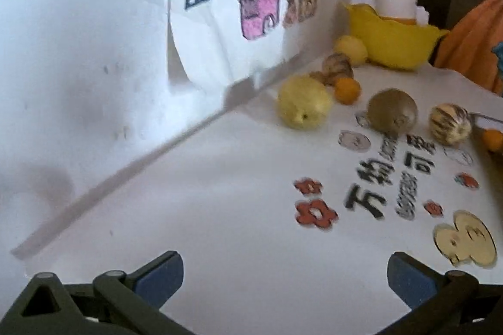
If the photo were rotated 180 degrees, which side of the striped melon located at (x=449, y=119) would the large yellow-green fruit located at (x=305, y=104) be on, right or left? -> right
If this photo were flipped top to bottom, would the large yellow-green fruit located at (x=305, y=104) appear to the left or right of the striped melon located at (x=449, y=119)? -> left
